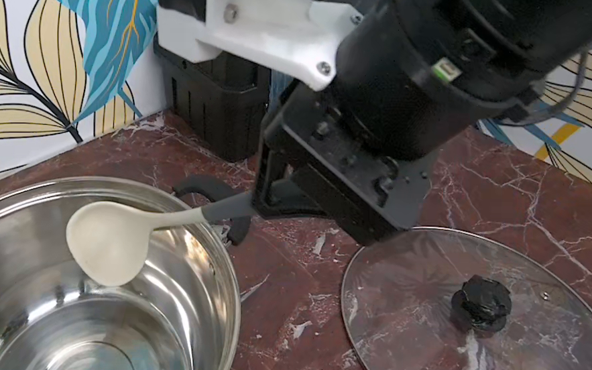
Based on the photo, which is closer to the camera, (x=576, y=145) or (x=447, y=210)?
(x=447, y=210)

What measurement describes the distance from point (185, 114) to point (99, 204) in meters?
0.319

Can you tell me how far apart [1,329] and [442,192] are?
1.771ft

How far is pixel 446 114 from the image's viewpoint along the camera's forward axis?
0.576 feet

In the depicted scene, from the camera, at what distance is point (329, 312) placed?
472 millimetres

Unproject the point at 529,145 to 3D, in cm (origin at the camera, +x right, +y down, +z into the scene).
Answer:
(34.4, -5.7, 80.1)

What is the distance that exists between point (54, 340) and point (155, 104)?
1.426 feet

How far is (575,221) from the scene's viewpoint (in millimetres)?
633

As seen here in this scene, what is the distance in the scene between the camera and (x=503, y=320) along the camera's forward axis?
1.505 ft

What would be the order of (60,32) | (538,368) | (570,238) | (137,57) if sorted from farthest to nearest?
(137,57) → (570,238) → (60,32) → (538,368)

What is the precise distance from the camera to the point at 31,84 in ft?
1.799

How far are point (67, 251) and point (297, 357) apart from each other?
238mm

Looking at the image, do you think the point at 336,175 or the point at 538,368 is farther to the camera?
the point at 538,368

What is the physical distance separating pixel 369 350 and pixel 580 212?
1.159ft

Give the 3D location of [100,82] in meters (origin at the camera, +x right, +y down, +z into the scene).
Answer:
(-0.292, -0.144, 0.631)

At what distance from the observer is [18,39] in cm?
51.2

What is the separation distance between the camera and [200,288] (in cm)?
37.3

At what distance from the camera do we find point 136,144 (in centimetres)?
62.9

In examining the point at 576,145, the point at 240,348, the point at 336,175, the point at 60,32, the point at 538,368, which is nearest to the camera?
the point at 336,175

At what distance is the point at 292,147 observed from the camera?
17.7 cm

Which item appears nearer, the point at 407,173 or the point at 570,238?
the point at 407,173

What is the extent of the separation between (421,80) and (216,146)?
1.599 ft

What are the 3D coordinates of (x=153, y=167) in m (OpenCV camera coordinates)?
(-0.197, -0.022, 0.594)
